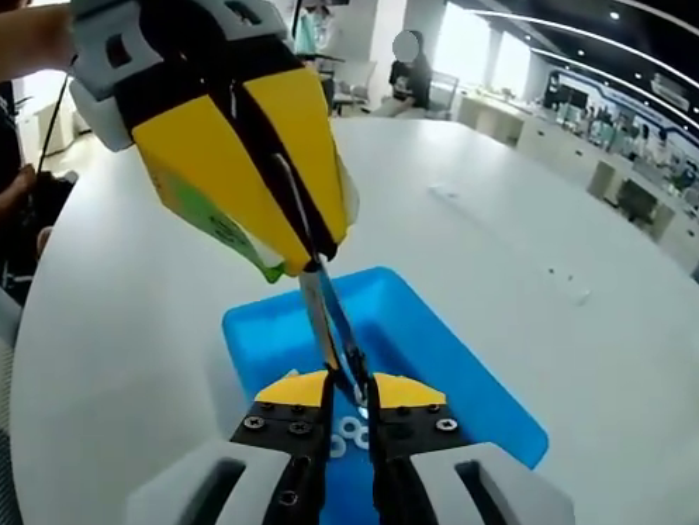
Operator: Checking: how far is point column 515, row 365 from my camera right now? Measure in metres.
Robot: About 0.22 metres from the camera.
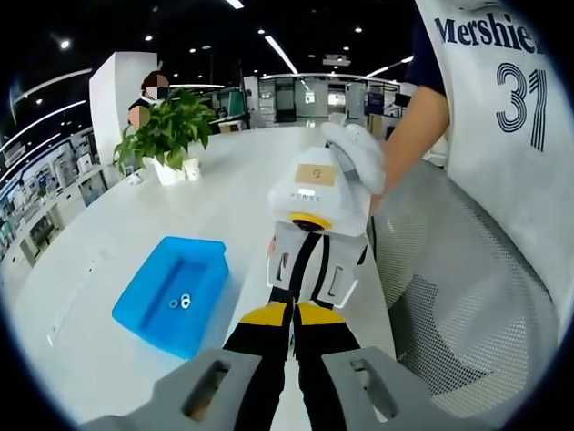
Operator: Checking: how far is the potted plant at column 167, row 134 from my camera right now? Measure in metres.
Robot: About 0.44 metres from the camera.
